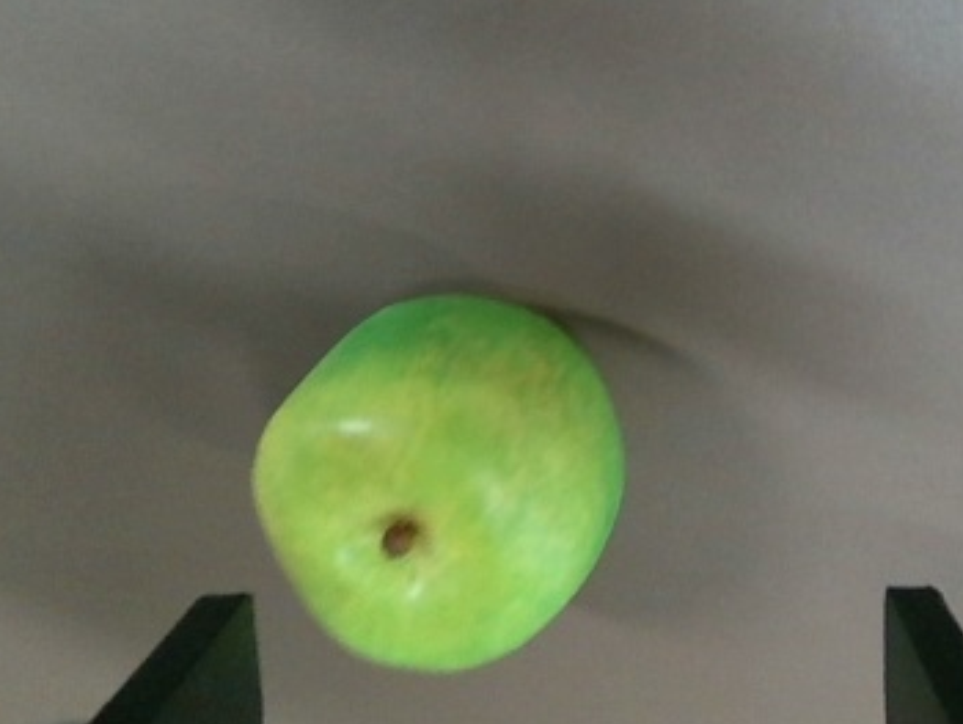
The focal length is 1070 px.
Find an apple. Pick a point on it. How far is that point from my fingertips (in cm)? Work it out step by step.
Where the fingertips would meet: pixel (572, 609), depth ≈ 16.4 cm
Apple: pixel (441, 480), depth ≈ 20.7 cm
Ahead = object depth − fingertip depth = 20.7 − 16.4 = 4.3 cm
Right of the fingertips ≈ -2.8 cm
Down from the fingertips ≈ -0.9 cm
Total distance = √(ahead² + right² + down²) = √(4.3² + (-2.8)² + (-0.9)²) = 5.2 cm
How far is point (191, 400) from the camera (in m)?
0.288
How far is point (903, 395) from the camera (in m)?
0.259
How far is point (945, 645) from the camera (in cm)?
12.8
